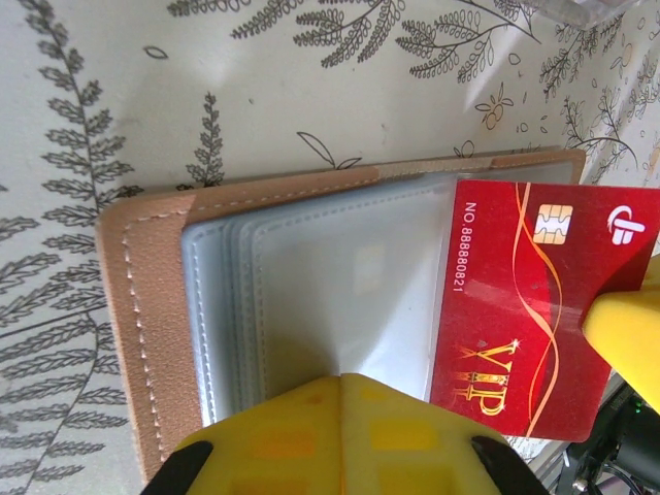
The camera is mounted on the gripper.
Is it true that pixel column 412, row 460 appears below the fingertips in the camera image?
yes
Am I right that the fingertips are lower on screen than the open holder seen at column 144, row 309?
yes
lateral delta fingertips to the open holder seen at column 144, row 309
3.3 centimetres left
